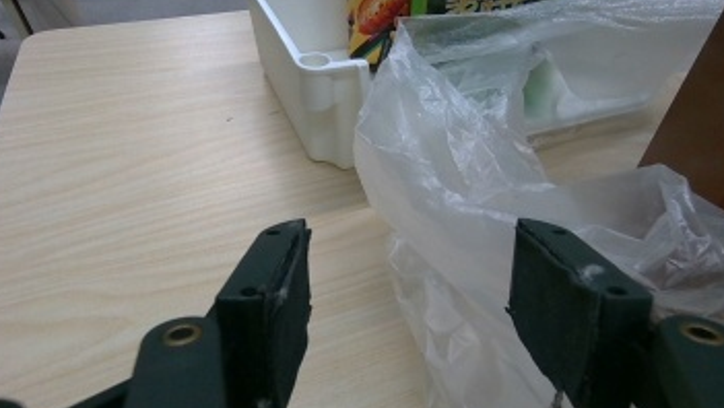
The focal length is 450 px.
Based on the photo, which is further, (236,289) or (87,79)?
(87,79)

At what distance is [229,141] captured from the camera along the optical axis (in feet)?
1.035

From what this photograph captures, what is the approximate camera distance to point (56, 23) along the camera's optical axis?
4.676 ft

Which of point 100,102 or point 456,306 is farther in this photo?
point 100,102

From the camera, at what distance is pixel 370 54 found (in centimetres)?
36.3

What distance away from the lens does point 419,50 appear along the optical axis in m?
0.199

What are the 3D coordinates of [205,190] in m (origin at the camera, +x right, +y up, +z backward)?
(-0.095, 0.008, -0.277)

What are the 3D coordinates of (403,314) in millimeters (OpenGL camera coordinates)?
(20, -54, -217)

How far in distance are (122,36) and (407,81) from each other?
0.363 metres

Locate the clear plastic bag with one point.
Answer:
(473, 180)

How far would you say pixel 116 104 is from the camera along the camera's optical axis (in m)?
0.344

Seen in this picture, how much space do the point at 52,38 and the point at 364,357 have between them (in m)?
0.420

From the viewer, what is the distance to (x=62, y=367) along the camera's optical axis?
19.2 cm

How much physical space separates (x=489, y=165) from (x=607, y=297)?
3.70 inches

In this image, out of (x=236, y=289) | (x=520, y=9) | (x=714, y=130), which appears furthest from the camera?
(x=520, y=9)

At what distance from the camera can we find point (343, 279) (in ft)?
0.760

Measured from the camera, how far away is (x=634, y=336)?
0.068m

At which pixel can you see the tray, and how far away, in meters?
(310,87), 0.234 meters

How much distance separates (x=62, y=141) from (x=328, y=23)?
228mm
